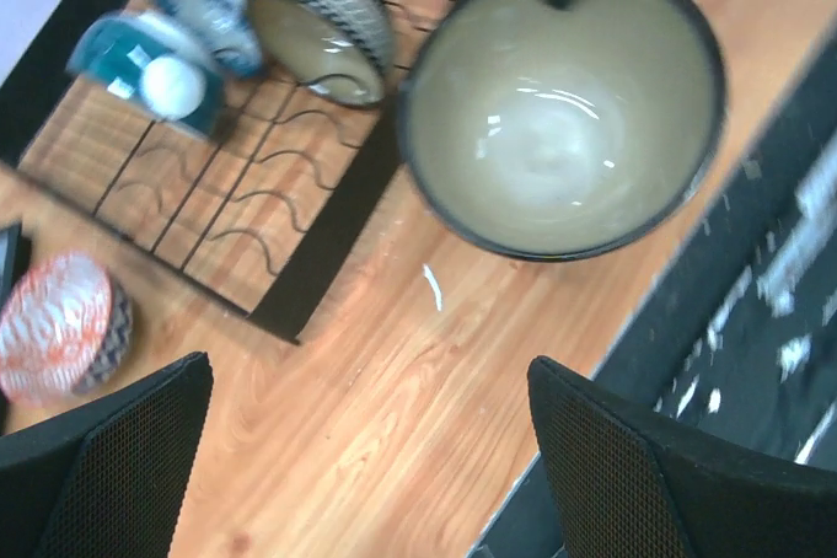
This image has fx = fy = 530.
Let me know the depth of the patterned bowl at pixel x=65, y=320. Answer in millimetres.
400 millimetres
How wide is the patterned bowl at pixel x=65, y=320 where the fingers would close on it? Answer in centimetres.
11.8 centimetres
